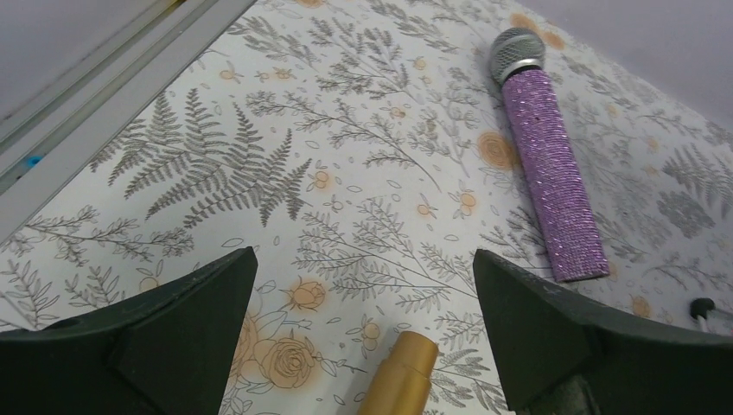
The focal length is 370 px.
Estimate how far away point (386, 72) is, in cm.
32.8
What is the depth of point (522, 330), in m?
0.102
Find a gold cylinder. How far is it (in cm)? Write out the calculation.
Pixel: (398, 392)
Endpoints: (377, 369), (429, 392)
Size in pixels = sqrt((429 - 377)^2 + (392 - 369)^2) = 57 px
Real size ≈ 3.0 cm
Depth = focal length * real size / size in pixels = 370 * 3.0 / 57 = 19.5 cm
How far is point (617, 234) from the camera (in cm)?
33.1
